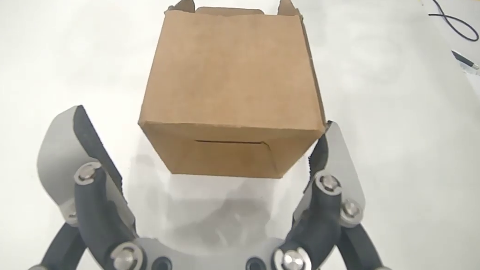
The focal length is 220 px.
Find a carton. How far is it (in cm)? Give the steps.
Pixel: (231, 82)
Edge pixels: (145, 92), (318, 85)
Size in pixels = sqrt((318 - 145)^2 + (92 - 85)^2) = 173 px
Physical size: about 8.6 cm
Depth = focal length * physical size / size in pixels = 220 * 8.6 / 173 = 10.9 cm
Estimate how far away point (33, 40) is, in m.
0.248
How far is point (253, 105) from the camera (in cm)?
10.3
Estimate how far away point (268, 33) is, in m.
0.131
